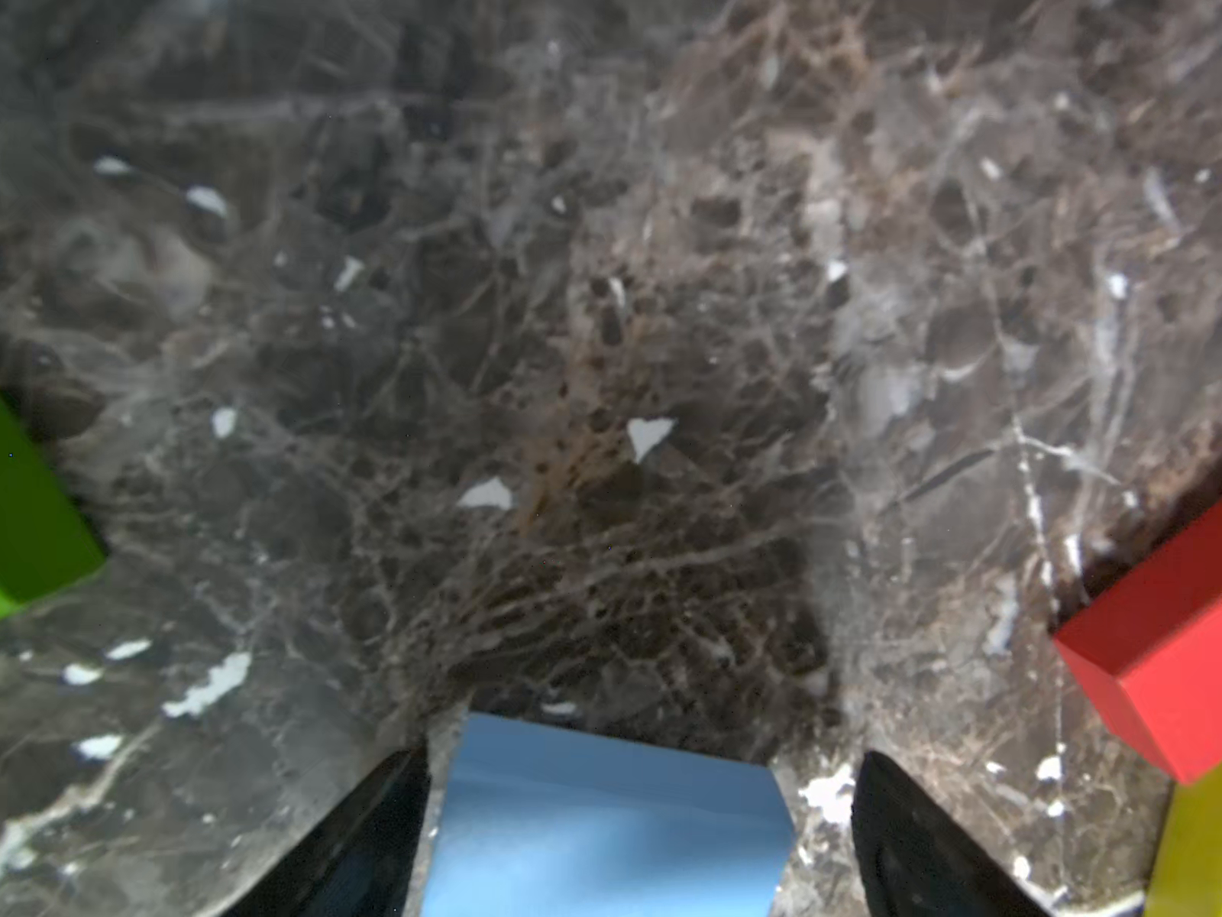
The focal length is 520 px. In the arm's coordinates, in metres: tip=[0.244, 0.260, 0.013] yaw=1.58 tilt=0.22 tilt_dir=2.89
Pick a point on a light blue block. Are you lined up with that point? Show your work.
Light blue block: pixel (607, 818)
Going straight down, the gripper lands at: (639, 761)
Gap right in the image ≈ -0.006 m
Gap up in the image ≈ 0.003 m
Image right, in the arm's axes = (cos(yaw), sin(yaw)) = (cos(1.58), sin(1.58)) = (-0.009, 1.000)
Image up, in the arm's axes = (-sin(yaw), cos(yaw)) = (-1.000, -0.009)
Move = gap right * image right + gap up * image up = -0.006 * (-0.009, 1.000) + 0.003 * (-1.000, -0.009) = (-0.003, -0.006) m
New position = tip + move = (0.244, 0.260) + (-0.003, -0.006) = (0.241, 0.254) m
Distance to move = sqrt((-0.003)^2 + (-0.006)^2) = 0.007 m
Lined up (within 0.02 m)? 0.007 < 0.02, so yes
